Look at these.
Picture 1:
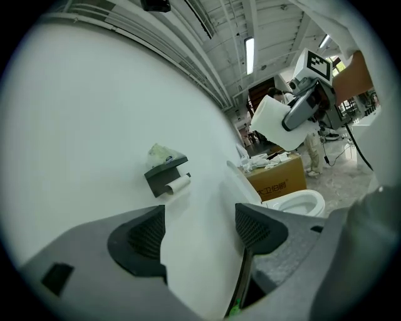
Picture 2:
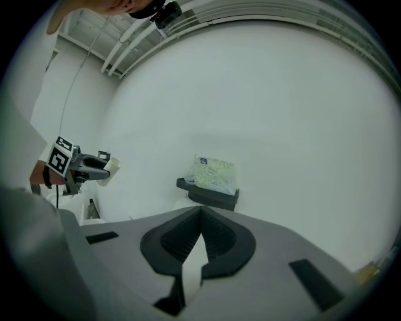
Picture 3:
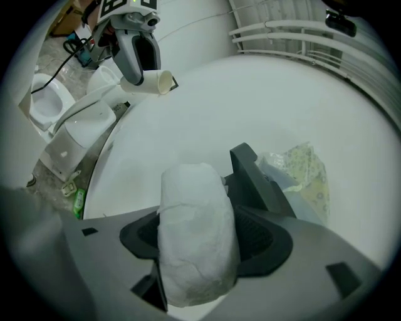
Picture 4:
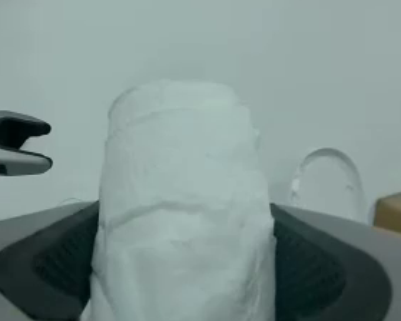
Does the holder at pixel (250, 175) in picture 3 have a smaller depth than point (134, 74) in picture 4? Yes
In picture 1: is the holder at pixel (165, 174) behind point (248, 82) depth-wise No
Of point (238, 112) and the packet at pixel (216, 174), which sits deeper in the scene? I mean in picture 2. Point (238, 112)
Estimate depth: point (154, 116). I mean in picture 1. 47.5 cm
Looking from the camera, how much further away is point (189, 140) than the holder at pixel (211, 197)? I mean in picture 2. 15.5 cm
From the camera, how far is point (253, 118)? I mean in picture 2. 28.2 cm
